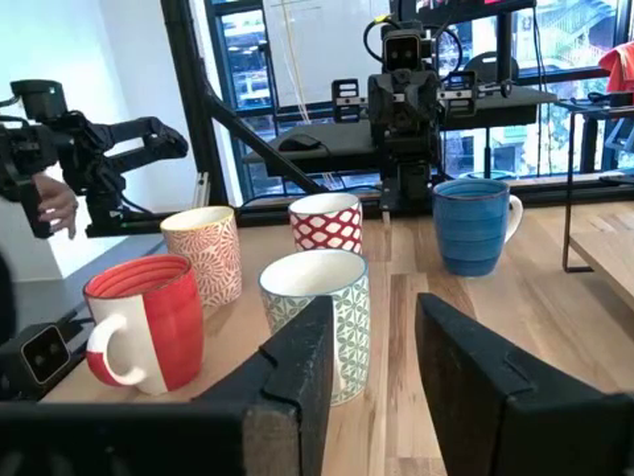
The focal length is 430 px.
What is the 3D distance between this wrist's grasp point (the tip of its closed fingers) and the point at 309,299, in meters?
0.187

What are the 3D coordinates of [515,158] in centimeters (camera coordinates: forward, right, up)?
(344.0, 163.0, 65.4)

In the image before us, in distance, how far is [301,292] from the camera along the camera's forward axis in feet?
1.208

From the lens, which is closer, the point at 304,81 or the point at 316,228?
the point at 316,228

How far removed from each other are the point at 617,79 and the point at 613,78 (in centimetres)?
5.5

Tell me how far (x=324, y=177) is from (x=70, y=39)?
256.9 cm

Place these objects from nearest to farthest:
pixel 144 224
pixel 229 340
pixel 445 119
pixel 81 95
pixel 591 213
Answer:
pixel 229 340 < pixel 445 119 < pixel 591 213 < pixel 144 224 < pixel 81 95

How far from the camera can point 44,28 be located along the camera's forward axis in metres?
2.607

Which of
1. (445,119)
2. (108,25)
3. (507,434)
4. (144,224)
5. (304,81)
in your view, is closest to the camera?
(507,434)

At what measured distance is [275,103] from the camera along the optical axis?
3.718 meters

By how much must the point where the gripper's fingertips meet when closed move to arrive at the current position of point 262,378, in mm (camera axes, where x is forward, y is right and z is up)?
(-45, -23, -2)

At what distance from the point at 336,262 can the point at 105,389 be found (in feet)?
0.811

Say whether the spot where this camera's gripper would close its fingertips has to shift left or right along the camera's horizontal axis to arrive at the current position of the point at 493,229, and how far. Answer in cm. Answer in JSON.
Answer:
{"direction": "right", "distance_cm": 18.2}

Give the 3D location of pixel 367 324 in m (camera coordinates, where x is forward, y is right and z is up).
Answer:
(0.333, 0.040, -0.067)

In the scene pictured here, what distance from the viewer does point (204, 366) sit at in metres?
0.414

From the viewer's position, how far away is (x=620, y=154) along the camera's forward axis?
10.607 ft

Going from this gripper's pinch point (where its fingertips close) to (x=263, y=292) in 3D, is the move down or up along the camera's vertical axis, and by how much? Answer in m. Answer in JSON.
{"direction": "down", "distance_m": 0.021}

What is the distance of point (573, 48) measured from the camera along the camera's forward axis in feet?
10.924

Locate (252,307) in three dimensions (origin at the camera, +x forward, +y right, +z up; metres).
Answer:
(0.511, -0.075, -0.082)

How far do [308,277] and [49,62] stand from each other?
2.998 m

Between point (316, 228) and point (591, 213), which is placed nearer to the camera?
point (316, 228)

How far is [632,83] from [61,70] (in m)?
3.617

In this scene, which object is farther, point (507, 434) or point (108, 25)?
point (108, 25)

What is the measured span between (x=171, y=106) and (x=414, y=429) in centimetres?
328.8

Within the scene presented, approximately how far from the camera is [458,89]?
536 mm

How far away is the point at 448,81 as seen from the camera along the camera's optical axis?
546mm

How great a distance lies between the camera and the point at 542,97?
980 millimetres
